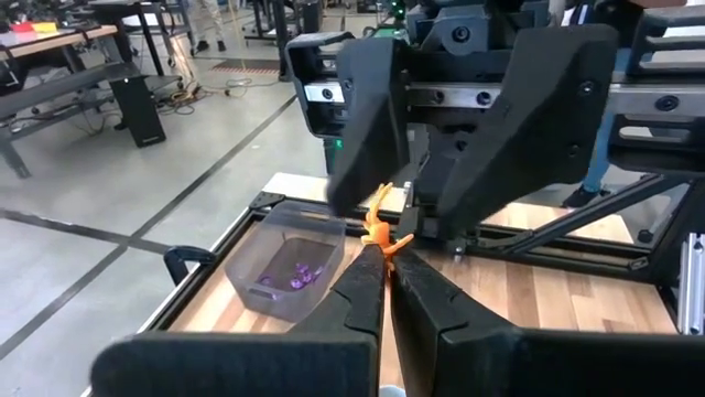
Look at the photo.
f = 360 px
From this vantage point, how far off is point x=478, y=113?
Somewhere near 16.2 centimeters.
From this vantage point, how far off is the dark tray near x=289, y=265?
Somewhere near 64.2 centimeters.
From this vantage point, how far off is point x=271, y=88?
Somewhere near 411.5 centimeters.
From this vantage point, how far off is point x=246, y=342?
Somewhere near 3.5 centimeters.
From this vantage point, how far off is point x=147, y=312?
Somewhere near 162.7 centimeters.
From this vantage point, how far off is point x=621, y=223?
Somewhere near 68.2 centimeters.
